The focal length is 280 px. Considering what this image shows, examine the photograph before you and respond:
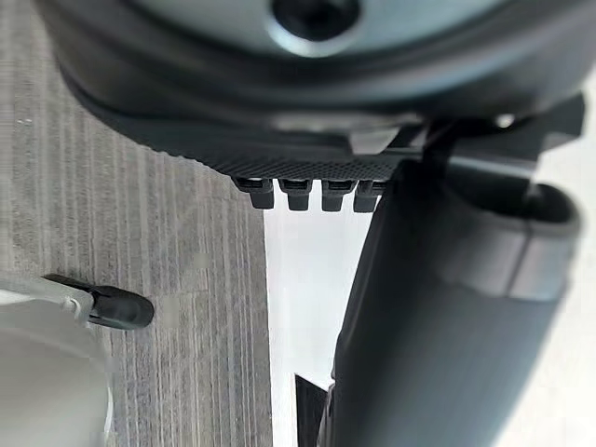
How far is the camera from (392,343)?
52 millimetres

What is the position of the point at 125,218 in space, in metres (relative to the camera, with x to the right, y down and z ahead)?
(-0.378, -0.040, 0.571)

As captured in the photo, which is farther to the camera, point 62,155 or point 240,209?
point 240,209

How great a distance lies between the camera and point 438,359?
49 mm

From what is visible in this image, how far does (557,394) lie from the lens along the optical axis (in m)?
0.269

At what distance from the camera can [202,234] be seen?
0.665 metres

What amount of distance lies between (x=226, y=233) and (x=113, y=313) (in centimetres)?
28.3

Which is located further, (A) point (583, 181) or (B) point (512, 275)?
(A) point (583, 181)

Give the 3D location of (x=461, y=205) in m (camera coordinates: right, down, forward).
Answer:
(0.024, -0.005, 0.045)

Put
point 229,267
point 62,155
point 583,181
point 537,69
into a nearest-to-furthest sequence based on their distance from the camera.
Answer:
point 537,69 < point 583,181 < point 62,155 < point 229,267

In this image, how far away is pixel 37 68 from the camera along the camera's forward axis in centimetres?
49.3

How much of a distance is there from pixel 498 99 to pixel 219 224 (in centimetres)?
69.3

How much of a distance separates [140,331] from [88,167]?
0.344 metres

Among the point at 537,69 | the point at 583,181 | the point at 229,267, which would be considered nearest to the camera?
the point at 537,69

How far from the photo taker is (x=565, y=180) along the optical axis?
256 millimetres

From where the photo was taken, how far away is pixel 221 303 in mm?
690

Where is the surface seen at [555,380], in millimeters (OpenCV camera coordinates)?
(238, 139, 270)

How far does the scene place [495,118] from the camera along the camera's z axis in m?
0.048

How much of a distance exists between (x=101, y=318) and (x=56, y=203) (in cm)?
22.7

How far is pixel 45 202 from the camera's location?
0.498m

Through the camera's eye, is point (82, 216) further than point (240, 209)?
No

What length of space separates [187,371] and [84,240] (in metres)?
0.352

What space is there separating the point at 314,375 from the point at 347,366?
23.23 inches
